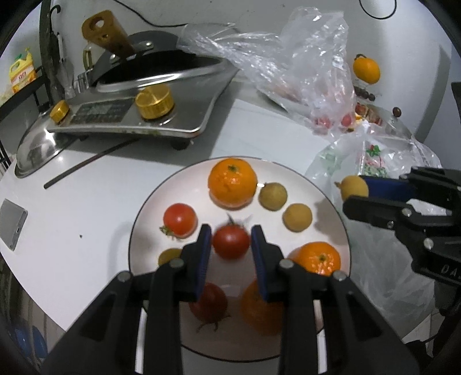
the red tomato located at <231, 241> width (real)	26 mm
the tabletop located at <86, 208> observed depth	160 mm
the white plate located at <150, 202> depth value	138 mm
